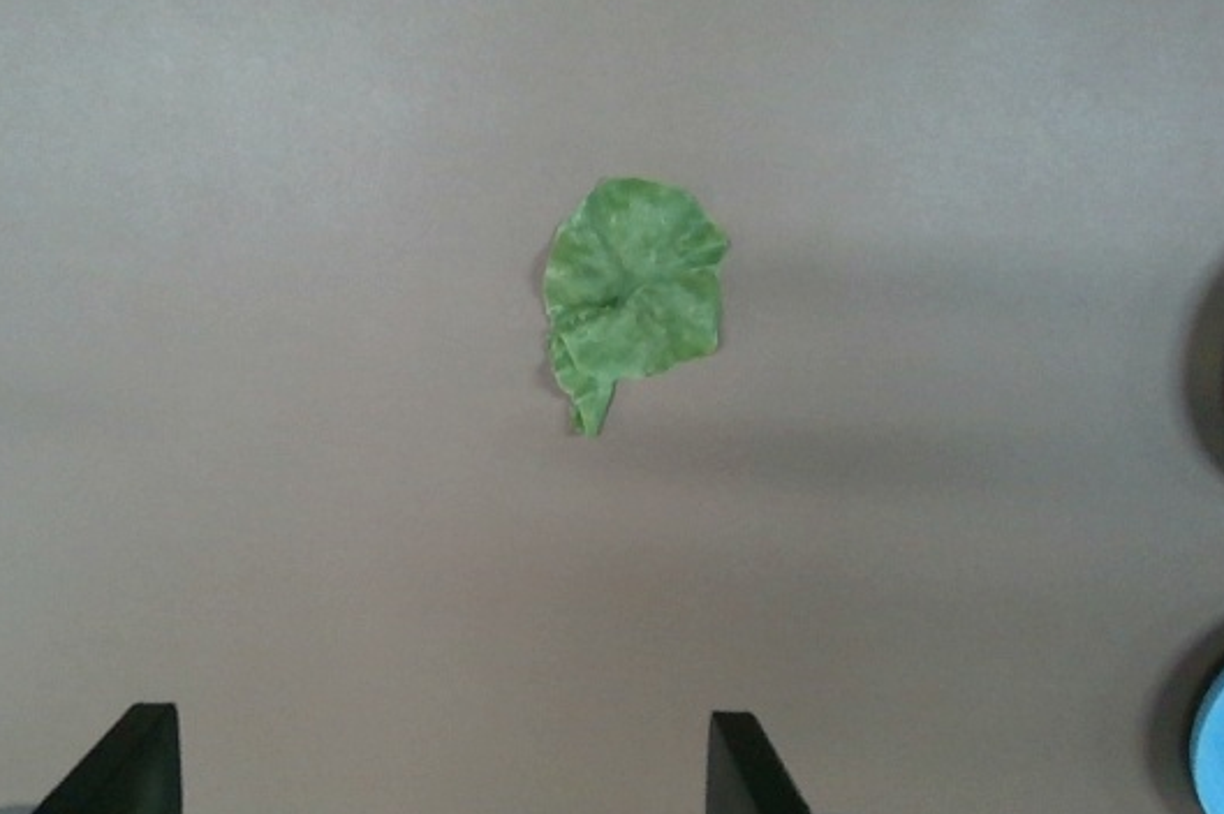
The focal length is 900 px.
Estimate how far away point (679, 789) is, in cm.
59.3
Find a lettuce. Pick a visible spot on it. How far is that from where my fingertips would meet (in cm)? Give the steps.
Where the fingertips would meet: pixel (446, 756), depth ≈ 16.4 cm
Lettuce: pixel (632, 299), depth ≈ 50.7 cm
Ahead = object depth - fingertip depth = 50.7 - 16.4 = 34.3 cm
Right of the fingertips ≈ 8.4 cm
Down from the fingertips ≈ -12.9 cm
Straight-line distance = √(ahead² + right² + down²) = √(34.3² + 8.4² + (-12.9)²) = 37.6 cm
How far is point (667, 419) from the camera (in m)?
0.53
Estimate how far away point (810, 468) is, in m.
0.54
